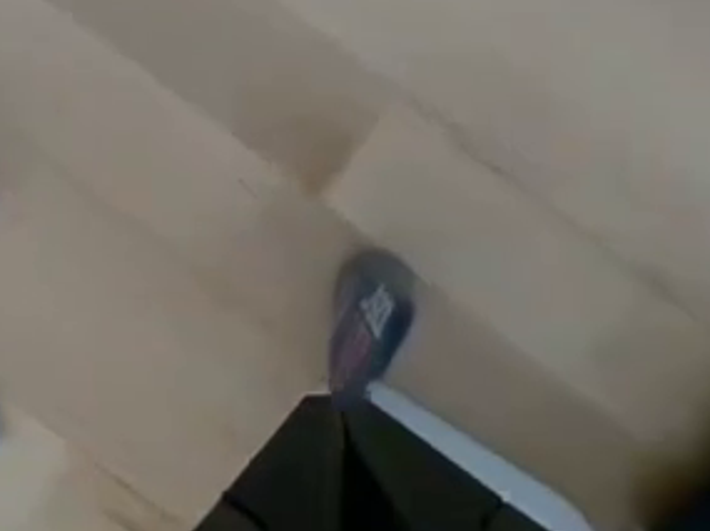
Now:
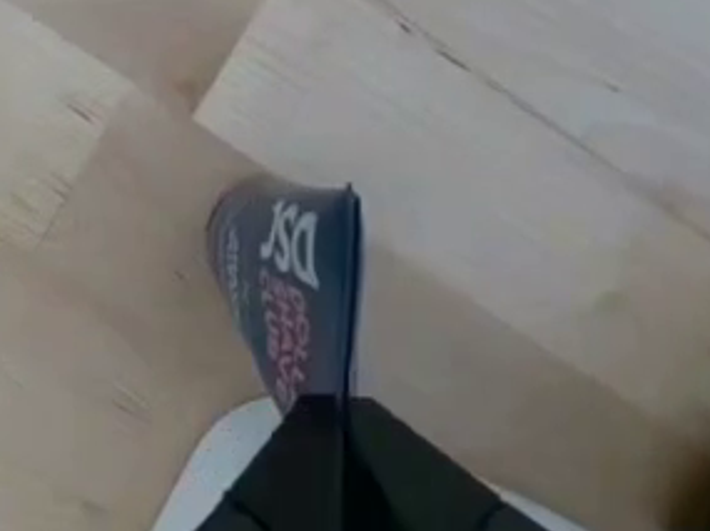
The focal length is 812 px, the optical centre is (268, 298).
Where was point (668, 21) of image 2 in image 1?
[669, 156]
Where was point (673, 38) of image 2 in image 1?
[672, 168]
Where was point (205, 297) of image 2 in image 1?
[320, 314]
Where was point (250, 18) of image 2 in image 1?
[365, 140]
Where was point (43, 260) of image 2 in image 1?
[221, 280]
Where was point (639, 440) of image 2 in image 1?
[623, 450]
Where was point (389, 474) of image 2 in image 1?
on the gripper
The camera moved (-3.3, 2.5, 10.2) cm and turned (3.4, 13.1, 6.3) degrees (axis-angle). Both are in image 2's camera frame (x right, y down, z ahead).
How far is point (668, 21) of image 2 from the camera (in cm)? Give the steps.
Same point in image 1: (669, 156)
Lens distortion: small
Without the rotation = (669, 156) rotated by (-3.4, -13.1, -6.3) degrees = (443, 185)
Disparity in x = 443 - 668 = -225 px
Pixels from centre = 443 - 268 = 175 px
Depth = (focal length × move right - pixels from centre × move ahead) / disparity = (812 × (-3.3) - 175 × 10.2) / (-225) = (-2679.6 - 1785) / (-225) = -4464.6 / (-225) = 19.8 cm
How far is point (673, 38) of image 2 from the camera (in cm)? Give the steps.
Same point in image 1: (672, 168)
Lens distortion: small
Without the rotation = (672, 168) rotated by (-3.4, -13.1, -6.3) degrees = (446, 195)
Disparity in x = 446 - 673 = -227 px
Pixels from centre = 446 - 268 = 178 px
Depth = (focal length × move right - pixels from centre × move ahead) / disparity = (812 × (-3.3) - 178 × 10.2) / (-227) = (-2679.6 - 1815.6) / (-227) = -4495.2 / (-227) = 19.8 cm
